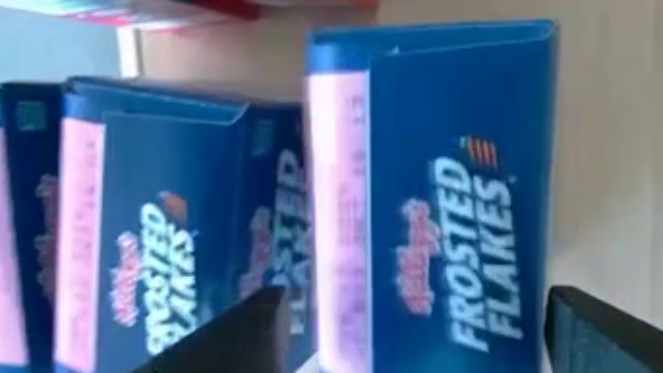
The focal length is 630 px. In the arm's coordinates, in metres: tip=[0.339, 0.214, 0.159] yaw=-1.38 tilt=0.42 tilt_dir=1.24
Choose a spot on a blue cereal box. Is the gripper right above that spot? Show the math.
Blue cereal box: at (435, 223)
Going straight down, the gripper lands at: (427, 317)
Gap right in the image ≈ 0.002 m
Gap up in the image ≈ 0.018 m
Image right, in the arm's axes = (cos(yaw), sin(yaw)) = (cos(-1.38), sin(-1.38)) = (0.190, -0.982)
Image up, in the arm's axes = (-sin(yaw), cos(yaw)) = (0.982, 0.190)
Move = gap right × image right + gap up × image up = 0.002 × (0.190, -0.982) + 0.018 × (0.982, 0.190) = (0.018, 0.001) m
New position = tip + move = (0.339, 0.214) + (0.018, 0.001) = (0.357, 0.215) m
Distance to move = √(0.018² + 0.001²) = 0.018 m
Lined up (within 0.02 m)? 0.018 < 0.02, so yes
